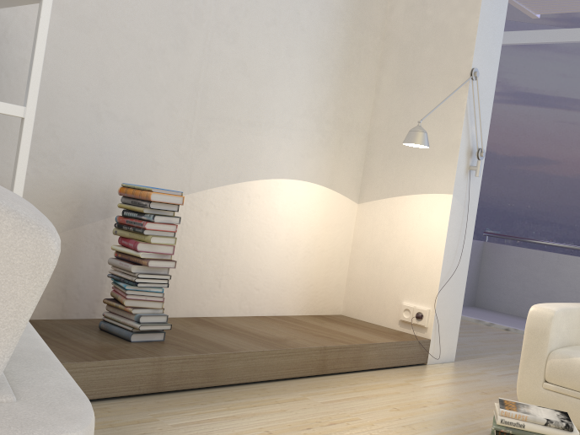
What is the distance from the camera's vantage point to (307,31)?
15.2ft

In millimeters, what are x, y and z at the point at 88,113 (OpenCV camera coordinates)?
(-964, -499, 3522)

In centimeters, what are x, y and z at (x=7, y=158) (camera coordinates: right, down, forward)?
(-125, -26, 324)

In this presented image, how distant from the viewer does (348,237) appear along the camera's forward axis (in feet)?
17.1

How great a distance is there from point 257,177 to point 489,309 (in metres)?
4.86

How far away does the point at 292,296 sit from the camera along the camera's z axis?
4849 mm

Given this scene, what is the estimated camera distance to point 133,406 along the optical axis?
293 centimetres

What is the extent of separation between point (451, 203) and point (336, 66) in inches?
45.3

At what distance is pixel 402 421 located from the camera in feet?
11.1

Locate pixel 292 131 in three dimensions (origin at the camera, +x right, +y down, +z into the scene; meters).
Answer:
(0.02, -0.53, 4.65)

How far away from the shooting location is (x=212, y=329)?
3.94 meters

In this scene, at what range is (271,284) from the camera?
467cm

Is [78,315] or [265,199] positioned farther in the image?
[265,199]

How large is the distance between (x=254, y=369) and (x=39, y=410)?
2.69m

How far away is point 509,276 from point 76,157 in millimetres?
6053

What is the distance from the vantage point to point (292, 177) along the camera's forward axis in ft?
15.4

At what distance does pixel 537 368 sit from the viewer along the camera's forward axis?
3.78 m

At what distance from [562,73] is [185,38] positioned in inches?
337

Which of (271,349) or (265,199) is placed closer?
(271,349)

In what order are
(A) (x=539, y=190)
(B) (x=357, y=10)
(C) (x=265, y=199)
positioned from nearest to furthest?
1. (C) (x=265, y=199)
2. (B) (x=357, y=10)
3. (A) (x=539, y=190)

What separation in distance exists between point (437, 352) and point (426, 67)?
1.86m

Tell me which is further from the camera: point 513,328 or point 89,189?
point 513,328

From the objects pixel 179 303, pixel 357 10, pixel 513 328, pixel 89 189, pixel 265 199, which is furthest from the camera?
pixel 513 328
